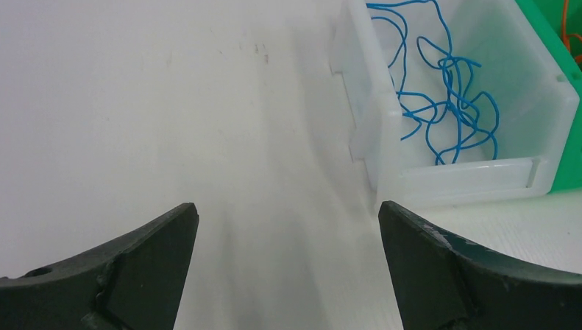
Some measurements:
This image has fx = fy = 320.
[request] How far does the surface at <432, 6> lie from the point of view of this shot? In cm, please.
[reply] 26.2 cm
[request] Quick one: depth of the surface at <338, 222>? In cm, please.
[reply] 22.6 cm
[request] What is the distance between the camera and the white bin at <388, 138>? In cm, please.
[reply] 18.4 cm
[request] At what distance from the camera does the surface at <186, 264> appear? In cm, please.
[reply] 13.2 cm
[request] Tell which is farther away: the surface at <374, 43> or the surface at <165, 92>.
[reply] the surface at <165, 92>
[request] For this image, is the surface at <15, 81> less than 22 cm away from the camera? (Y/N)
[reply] N
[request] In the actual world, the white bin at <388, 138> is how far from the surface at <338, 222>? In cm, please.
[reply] 7.3 cm
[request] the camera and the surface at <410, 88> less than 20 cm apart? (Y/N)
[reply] N
